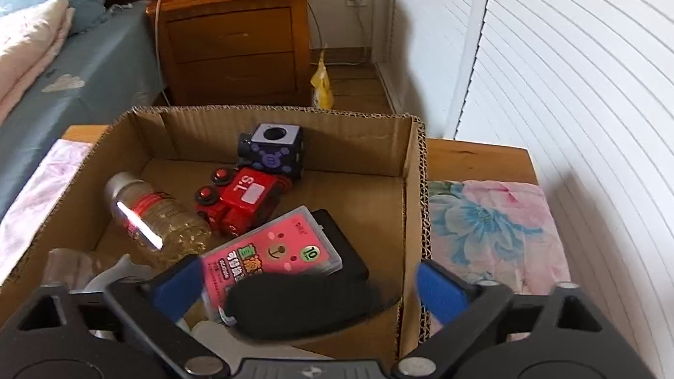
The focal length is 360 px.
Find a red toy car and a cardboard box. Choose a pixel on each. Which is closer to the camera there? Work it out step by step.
Red toy car: at (241, 200), depth ≈ 25.0 cm
Cardboard box: at (365, 163), depth ≈ 29.2 cm
Comparison: 25.0 < 29.2
Closer to the camera: red toy car
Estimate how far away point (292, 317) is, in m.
0.118
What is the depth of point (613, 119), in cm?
27.7
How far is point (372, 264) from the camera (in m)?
0.241
